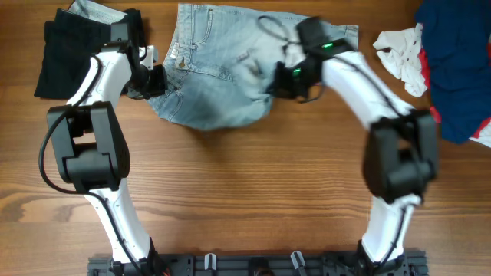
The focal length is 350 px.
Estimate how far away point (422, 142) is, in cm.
50.2
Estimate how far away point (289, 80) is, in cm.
78.7
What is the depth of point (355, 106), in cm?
58.0
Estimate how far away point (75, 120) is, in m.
0.54
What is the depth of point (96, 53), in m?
0.67
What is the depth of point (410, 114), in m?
0.51
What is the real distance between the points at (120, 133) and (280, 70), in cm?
39.5
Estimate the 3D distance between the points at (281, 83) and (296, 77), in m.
0.04
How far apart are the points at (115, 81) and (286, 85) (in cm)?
37.0
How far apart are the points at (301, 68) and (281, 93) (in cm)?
8.2
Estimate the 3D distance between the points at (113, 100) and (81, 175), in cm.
13.7
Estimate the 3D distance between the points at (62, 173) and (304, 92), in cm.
53.7
